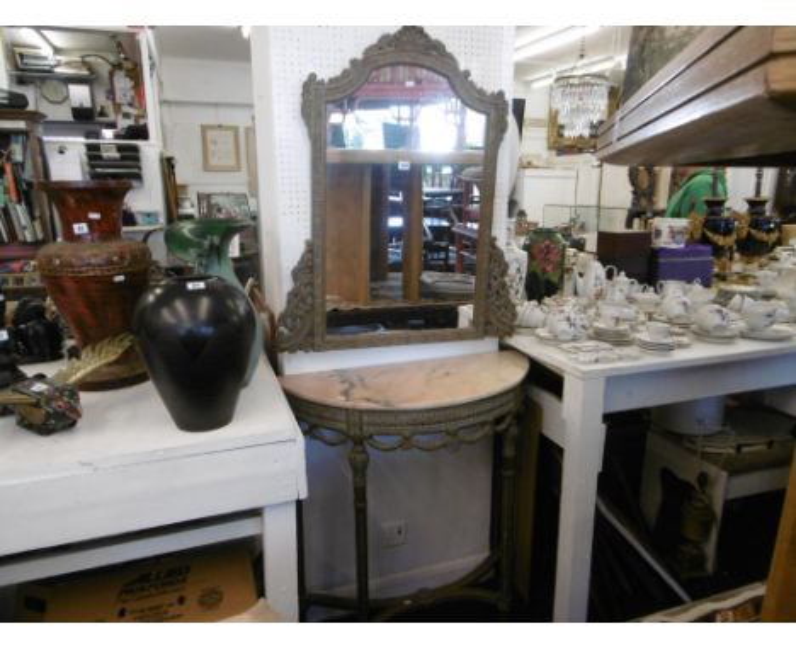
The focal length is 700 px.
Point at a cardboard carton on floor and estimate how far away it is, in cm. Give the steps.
Location: (148, 591)
Edge pixels: (17, 604), (252, 579)
Span in pixels = √((252 - 17)² + (604 - 579)²) = 236 px
Physical span ≈ 55.2 cm
Distance from the camera = focal length × physical span / span in pixels = 700 × 55.2 / 236 = 163.7 cm
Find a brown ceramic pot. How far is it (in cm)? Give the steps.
Location: (96, 273)
Edge pixels: (82, 181), (114, 387)
Span in pixels = √((114 - 82)² + (387 - 181)²) = 208 px
Physical span ≈ 50.2 cm
Distance from the camera = focal length × physical span / span in pixels = 700 × 50.2 / 208 = 168.9 cm
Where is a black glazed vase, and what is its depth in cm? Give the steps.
Location: (196, 347)
Edge pixels: (187, 276), (206, 429)
Span in pixels = √((206 - 187)² + (429 - 276)²) = 154 px
Physical span ≈ 32.4 cm
Distance from the camera = focal length × physical span / span in pixels = 700 × 32.4 / 154 = 147.3 cm
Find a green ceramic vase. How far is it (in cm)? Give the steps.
Location: (545, 262)
Edge pixels: (540, 300), (546, 228)
Span in pixels = √((546 - 540)² + (300 - 228)²) = 72 px
Physical span ≈ 25.2 cm
Distance from the camera = focal length × physical span / span in pixels = 700 × 25.2 / 72 = 245.0 cm
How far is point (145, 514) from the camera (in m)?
1.480
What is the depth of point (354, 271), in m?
2.019
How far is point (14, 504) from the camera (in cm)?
138.8
